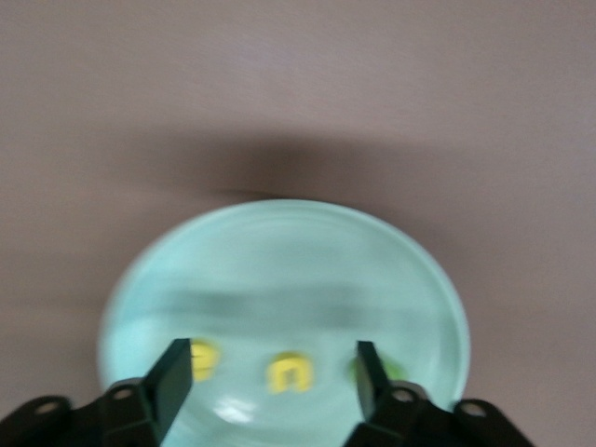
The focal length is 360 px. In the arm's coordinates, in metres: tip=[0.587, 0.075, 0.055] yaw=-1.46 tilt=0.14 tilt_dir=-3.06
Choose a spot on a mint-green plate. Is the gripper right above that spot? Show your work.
Mint-green plate: pixel (270, 281)
Spot straight below the gripper: (281, 302)
Offset right in the picture ≈ -0.006 m
Offset up in the picture ≈ 0.013 m
Picture right, in the arm's axes = (cos(yaw), sin(yaw)) = (cos(-1.46), sin(-1.46)) = (0.111, -0.994)
Picture up, in the arm's axes = (-sin(yaw), cos(yaw)) = (0.994, 0.111)
Move = offset right · picture right + offset up · picture up = -0.006 · (0.111, -0.994) + 0.013 · (0.994, 0.111) = (0.012, 0.007) m
Target = tip + move = (0.587, 0.075) + (0.012, 0.007) = (0.599, 0.082) m
Distance to move = √(0.012² + 0.007²) = 0.014 m
Lined up (within 0.02 m)? 0.014 < 0.02, so yes
